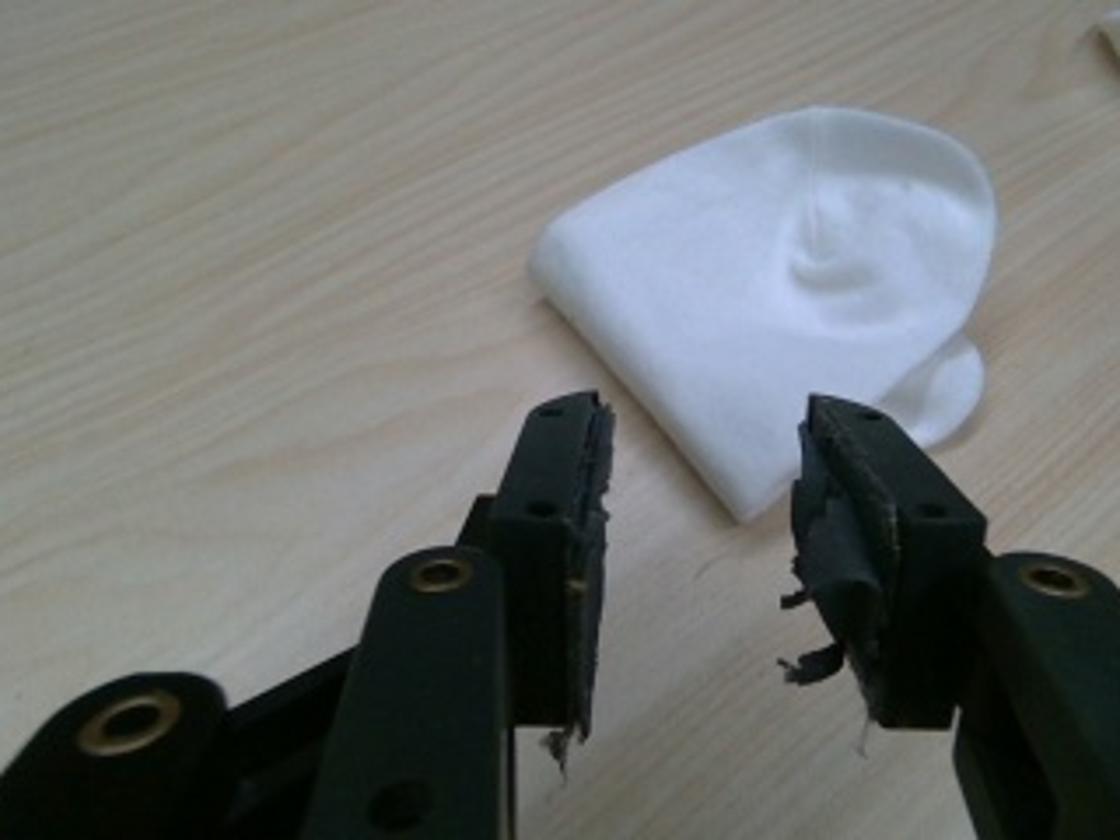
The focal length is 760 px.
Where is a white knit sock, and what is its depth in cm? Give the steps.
Location: (761, 274)
Opposite edges: (621, 373), (993, 221)
Size in pixels = √((993 − 621)² + (373 − 221)²) = 402 px
Physical size ≈ 9.4 cm
Depth = focal length × physical size / size in pixels = 760 × 9.4 / 402 = 17.8 cm
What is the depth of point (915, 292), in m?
0.172
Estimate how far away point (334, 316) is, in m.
0.188
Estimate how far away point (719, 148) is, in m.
0.181
